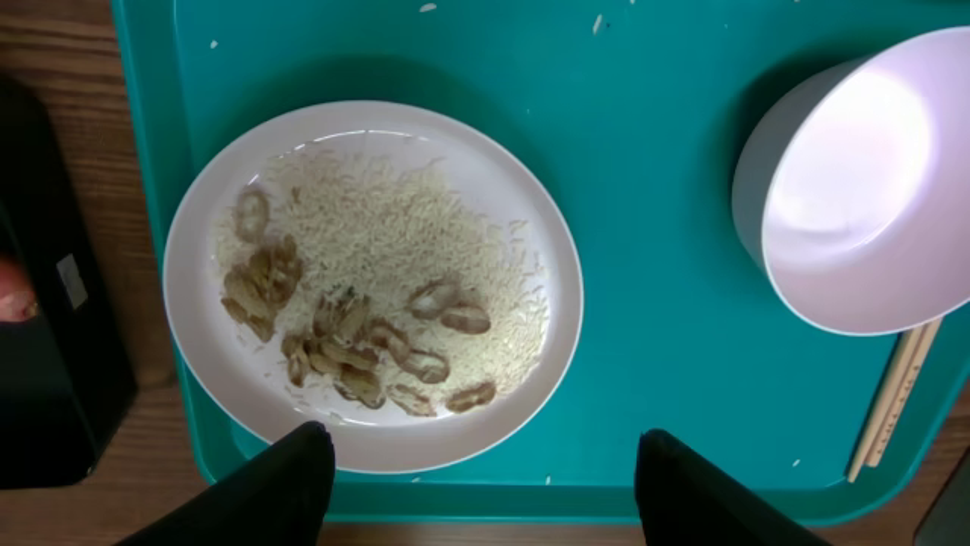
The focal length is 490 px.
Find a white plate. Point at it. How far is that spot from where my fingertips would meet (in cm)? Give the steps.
Where the fingertips would meet: pixel (481, 448), depth ≈ 9.5 cm
White plate: pixel (385, 440), depth ≈ 26.4 cm
Ahead = object depth − fingertip depth = 26.4 − 9.5 = 16.9 cm
Right of the fingertips ≈ -5.3 cm
Down from the fingertips ≈ 5.5 cm
Total distance = √(ahead² + right² + down²) = √(16.9² + (-5.3)² + 5.5²) = 18.5 cm
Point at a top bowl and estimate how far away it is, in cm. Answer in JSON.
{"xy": [851, 202], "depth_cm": 23.3}
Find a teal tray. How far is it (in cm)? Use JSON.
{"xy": [625, 108], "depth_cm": 21.4}
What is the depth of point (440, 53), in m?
0.201
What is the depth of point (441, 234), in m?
0.221
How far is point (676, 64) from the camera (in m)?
0.208
